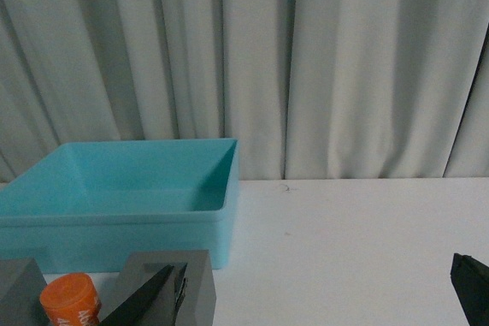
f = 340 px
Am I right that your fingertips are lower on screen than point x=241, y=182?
Yes
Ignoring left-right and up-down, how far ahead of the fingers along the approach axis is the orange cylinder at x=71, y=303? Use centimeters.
15.3 cm
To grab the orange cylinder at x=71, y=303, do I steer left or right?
Left
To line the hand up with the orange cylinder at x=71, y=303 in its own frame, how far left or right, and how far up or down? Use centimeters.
Left 20.5 cm, then down 18.8 cm
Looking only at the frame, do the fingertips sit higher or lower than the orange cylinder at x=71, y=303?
Higher
